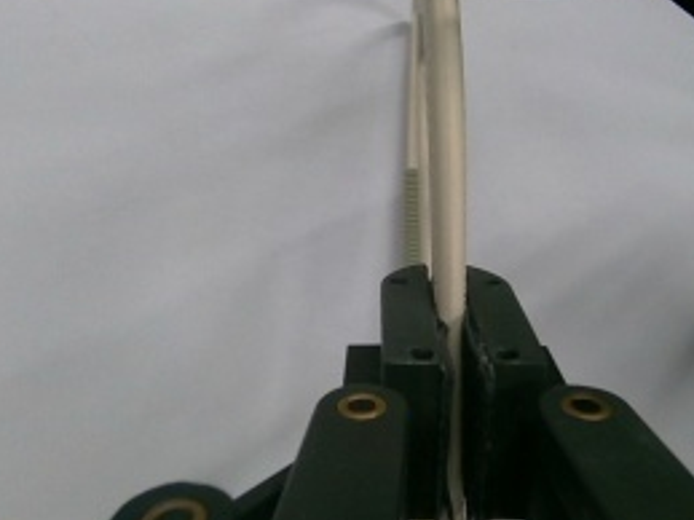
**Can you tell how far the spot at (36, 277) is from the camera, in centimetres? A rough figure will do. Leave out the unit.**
18

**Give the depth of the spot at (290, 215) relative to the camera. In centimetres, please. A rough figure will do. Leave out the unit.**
22

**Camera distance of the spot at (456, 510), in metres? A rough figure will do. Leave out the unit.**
0.08

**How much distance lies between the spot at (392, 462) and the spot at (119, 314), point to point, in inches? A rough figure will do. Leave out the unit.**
5

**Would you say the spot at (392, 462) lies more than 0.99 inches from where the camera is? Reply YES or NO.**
YES.

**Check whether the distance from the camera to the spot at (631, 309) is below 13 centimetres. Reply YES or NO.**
NO.

